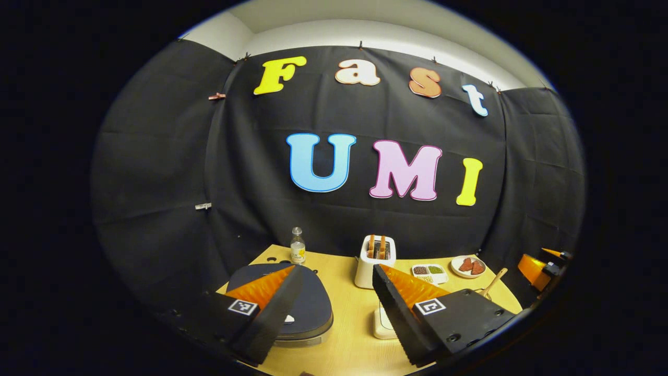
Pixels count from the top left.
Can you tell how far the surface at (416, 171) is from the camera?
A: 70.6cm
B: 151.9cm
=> A: 70.6cm
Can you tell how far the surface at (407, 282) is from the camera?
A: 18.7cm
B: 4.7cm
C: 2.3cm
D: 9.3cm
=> D: 9.3cm
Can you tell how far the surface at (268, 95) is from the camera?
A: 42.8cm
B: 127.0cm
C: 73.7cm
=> C: 73.7cm
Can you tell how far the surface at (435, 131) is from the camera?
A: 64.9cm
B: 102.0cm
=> A: 64.9cm
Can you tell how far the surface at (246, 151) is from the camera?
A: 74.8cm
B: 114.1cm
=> A: 74.8cm
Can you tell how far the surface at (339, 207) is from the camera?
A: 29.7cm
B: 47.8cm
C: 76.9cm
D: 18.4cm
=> C: 76.9cm
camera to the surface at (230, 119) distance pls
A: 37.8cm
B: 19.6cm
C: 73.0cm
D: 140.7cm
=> C: 73.0cm
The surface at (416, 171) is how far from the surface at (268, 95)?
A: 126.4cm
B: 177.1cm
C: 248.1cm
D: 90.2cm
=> D: 90.2cm
